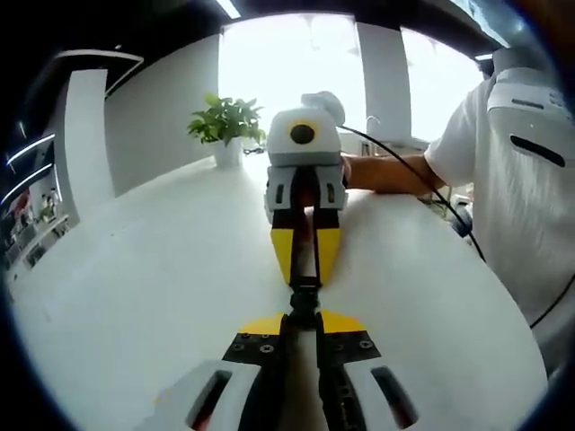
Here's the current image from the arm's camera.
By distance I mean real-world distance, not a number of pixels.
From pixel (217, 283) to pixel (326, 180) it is 15 cm.
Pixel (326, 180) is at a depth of 19 cm.
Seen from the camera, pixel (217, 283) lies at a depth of 16 cm.
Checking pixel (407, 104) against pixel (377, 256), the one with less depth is pixel (377, 256).
